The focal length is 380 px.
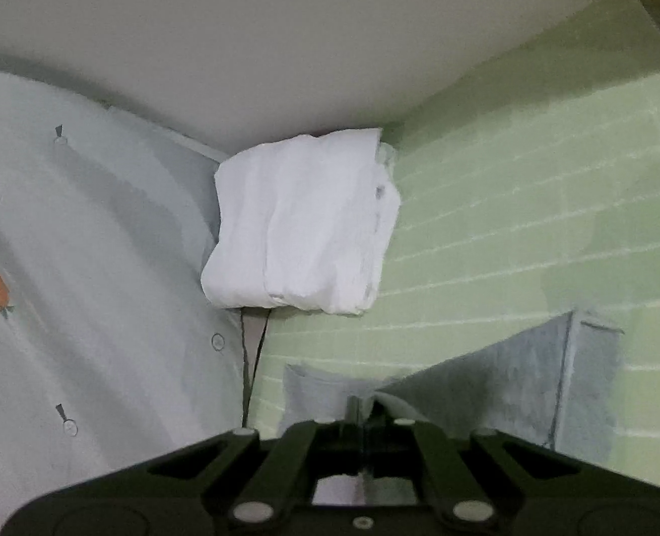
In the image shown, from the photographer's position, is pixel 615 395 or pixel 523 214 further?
pixel 523 214

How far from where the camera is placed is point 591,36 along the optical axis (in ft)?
0.855

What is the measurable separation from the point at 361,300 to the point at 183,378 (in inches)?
13.20

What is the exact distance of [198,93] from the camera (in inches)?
22.56

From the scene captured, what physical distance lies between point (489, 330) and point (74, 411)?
1.842 ft

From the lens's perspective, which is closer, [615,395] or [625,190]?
[615,395]

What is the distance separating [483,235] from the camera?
1.028ft

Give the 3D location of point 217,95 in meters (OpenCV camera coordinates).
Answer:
(-0.196, -0.295, 0.574)

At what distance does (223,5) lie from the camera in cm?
40.2

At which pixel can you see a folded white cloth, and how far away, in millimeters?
(303, 224), 491 millimeters

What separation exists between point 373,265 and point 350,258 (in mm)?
28

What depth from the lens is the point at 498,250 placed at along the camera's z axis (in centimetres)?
29.1

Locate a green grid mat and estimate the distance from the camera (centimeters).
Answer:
(535, 224), 26.6 centimeters

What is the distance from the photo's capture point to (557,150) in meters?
0.267

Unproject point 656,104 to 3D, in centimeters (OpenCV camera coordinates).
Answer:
(24.6, -14.0, 18.7)

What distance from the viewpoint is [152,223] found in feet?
1.965

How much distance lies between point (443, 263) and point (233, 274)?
33.4 cm

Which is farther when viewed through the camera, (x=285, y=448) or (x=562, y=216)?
(x=562, y=216)

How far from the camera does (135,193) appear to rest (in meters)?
0.589

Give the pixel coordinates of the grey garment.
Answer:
(510, 385)
